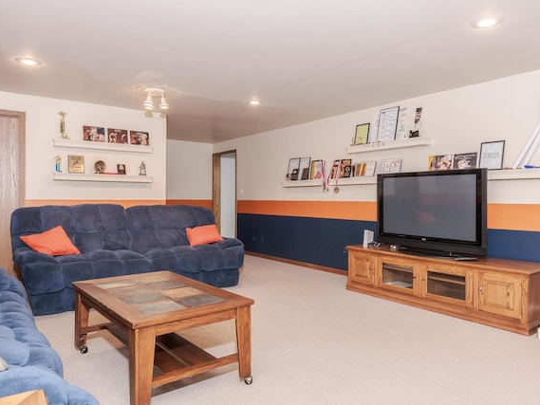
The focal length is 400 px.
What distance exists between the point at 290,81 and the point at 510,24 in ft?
6.35

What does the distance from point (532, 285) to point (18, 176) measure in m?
5.35

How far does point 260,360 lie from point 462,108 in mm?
3224

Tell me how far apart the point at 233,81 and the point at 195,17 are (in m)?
1.38

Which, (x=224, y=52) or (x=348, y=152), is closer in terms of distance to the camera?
(x=224, y=52)

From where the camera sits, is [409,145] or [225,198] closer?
[409,145]

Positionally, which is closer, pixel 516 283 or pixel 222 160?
pixel 516 283

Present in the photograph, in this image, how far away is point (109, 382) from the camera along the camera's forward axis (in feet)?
7.59

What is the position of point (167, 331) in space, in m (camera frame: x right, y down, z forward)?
(-0.51, 0.64, 2.02)

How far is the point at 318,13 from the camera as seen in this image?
2517 mm

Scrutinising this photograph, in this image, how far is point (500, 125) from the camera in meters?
3.77

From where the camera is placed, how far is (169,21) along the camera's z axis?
2.67m

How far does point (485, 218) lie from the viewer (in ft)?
11.4

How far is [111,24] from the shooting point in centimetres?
273

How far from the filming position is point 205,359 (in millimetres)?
2239

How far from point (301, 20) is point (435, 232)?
2421 millimetres

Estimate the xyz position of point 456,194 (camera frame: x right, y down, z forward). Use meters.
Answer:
(1.74, -0.07, 3.72)

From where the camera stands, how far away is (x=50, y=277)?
11.8ft

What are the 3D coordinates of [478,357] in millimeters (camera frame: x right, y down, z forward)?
(1395, 1033, 2652)

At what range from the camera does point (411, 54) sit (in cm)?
319

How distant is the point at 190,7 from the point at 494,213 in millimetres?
3250

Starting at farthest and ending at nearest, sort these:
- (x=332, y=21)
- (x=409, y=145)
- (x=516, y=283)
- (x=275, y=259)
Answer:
(x=275, y=259)
(x=409, y=145)
(x=516, y=283)
(x=332, y=21)

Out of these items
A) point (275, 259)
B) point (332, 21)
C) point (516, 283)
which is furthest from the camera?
point (275, 259)
